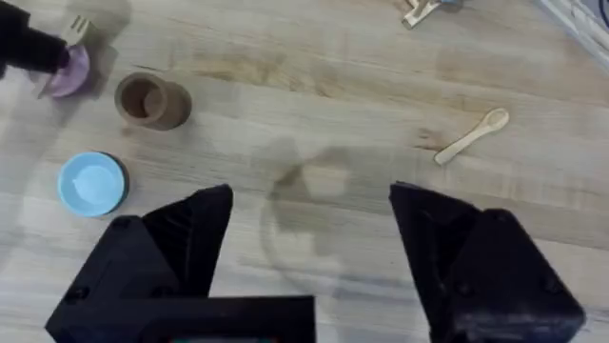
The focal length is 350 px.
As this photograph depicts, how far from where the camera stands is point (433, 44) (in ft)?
1.47

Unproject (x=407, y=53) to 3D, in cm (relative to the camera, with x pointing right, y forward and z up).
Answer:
(12.7, 44.6, 14.4)

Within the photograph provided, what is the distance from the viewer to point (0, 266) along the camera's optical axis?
0.43 m

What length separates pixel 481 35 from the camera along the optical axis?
1.471 ft

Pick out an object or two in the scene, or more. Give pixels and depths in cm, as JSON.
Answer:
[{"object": "spoon", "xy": [473, 135], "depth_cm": 44.4}]

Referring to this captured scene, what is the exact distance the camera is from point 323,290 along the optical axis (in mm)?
439

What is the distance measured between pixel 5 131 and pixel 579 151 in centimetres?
72.8

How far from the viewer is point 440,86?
0.45 meters

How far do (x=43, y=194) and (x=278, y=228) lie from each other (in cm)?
29.5

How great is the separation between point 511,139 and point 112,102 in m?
0.51

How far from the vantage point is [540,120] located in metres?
0.45

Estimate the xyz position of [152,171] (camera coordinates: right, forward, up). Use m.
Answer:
(-0.195, 0.436, -0.007)

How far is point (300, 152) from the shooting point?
44.0cm

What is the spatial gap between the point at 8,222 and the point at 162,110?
25.5 centimetres

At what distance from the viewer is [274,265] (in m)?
0.44
